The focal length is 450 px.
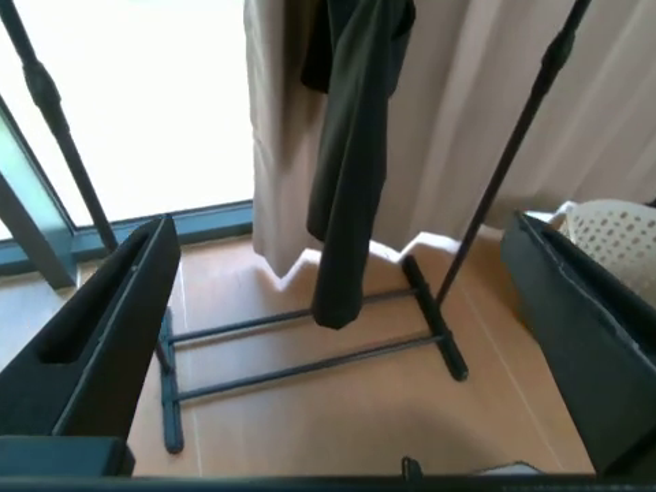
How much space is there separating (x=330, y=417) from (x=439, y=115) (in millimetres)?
786

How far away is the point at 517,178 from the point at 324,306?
1.01 m

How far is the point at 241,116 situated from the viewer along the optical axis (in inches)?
48.22

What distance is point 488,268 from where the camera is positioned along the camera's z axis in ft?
4.81

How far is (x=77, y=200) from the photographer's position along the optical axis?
4.175 ft

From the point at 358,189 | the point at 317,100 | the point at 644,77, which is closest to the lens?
the point at 358,189

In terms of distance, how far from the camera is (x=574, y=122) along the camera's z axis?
1.19 m

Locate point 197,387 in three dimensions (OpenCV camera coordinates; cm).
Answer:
(-34.5, 37.2, 115.2)

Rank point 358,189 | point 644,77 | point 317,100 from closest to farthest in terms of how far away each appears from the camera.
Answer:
point 358,189 < point 317,100 < point 644,77

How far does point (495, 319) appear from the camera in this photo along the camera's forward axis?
135.1cm

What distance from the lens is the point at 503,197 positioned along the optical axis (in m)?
1.42

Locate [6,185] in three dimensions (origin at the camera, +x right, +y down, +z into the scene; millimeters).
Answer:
(-729, -138, 971)

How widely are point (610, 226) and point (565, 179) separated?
8.45 inches

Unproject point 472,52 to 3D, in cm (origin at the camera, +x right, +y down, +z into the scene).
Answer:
(30.4, -41.0, 95.4)

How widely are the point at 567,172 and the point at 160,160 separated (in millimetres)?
1230

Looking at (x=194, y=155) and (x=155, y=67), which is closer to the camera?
(x=155, y=67)

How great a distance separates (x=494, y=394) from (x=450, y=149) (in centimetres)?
67.2

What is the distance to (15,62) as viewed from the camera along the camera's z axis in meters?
0.94

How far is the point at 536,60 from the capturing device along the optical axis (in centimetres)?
100.4

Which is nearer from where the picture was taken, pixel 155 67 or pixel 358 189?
pixel 358 189

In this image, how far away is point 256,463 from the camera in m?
1.05

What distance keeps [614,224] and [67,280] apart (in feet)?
5.16

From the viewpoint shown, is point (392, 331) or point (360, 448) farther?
point (392, 331)
